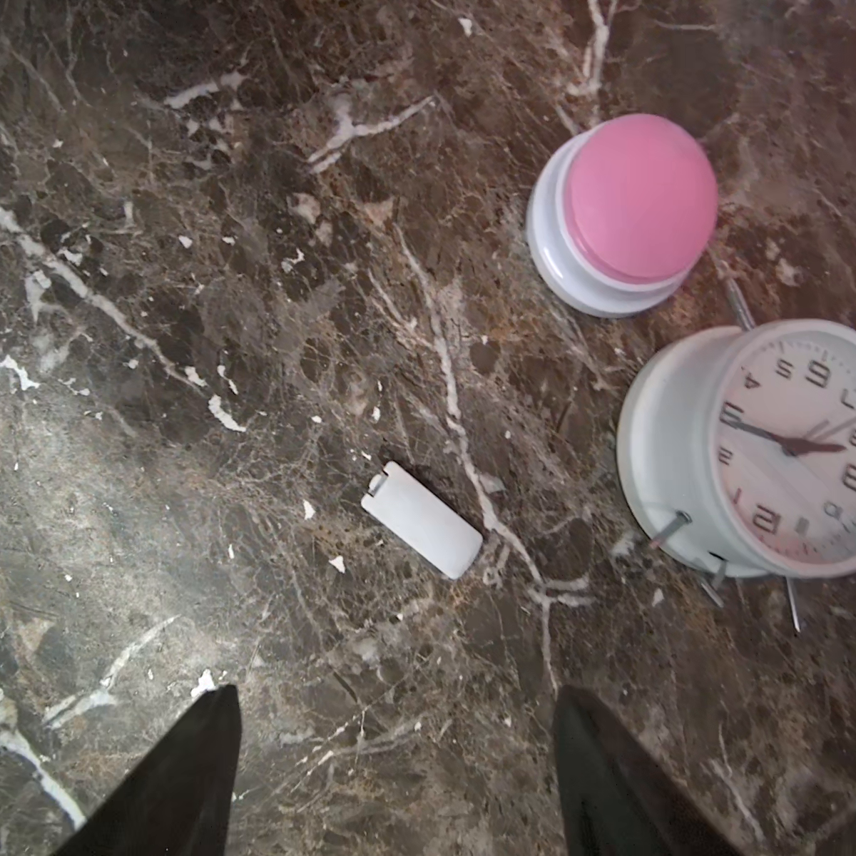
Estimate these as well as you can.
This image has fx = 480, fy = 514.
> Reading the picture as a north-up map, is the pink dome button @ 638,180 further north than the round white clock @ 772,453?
yes
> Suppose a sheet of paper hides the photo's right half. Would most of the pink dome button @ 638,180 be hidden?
yes
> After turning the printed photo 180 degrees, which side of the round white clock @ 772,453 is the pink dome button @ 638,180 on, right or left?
right
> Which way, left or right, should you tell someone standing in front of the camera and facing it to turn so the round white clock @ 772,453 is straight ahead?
left
